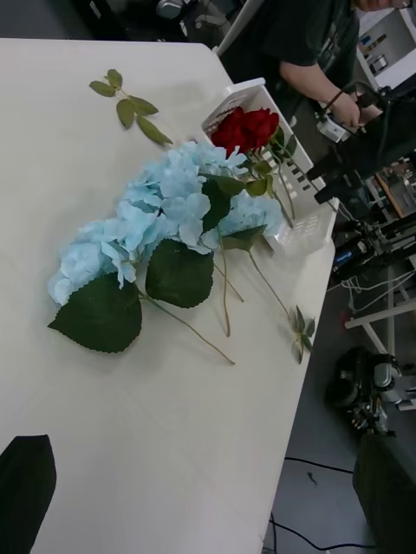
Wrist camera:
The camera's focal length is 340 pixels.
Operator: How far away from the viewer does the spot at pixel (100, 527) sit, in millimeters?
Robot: Maybe 315 millimeters.
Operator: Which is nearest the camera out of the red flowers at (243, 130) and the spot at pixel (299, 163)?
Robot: the red flowers at (243, 130)
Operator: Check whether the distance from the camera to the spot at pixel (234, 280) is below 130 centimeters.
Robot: Yes
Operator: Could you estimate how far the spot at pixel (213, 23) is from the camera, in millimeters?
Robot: Roughly 2958 millimeters.
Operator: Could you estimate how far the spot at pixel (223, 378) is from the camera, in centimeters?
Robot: It's roughly 50.7 centimeters from the lens.
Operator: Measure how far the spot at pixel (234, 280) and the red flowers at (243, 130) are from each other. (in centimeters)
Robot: Roughly 32.1 centimeters.
